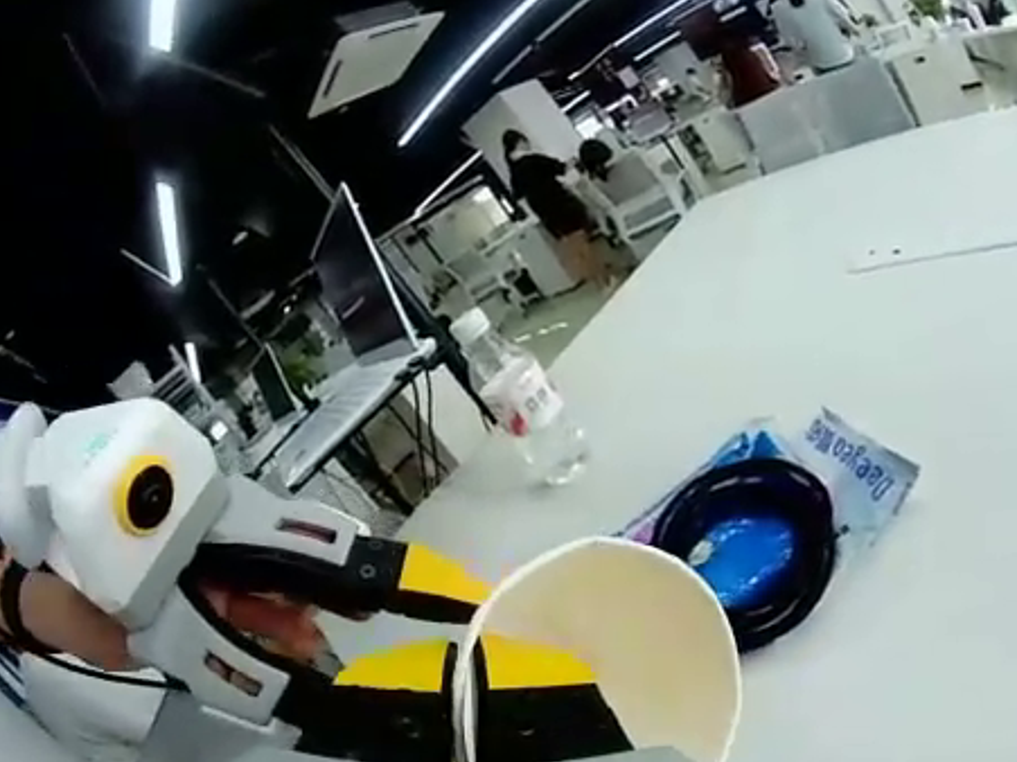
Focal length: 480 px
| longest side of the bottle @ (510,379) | 175 mm |
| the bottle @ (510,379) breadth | 55 mm |
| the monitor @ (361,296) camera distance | 701 mm |
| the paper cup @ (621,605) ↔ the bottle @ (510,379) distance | 289 mm |
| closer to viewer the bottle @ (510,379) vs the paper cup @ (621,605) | The paper cup |
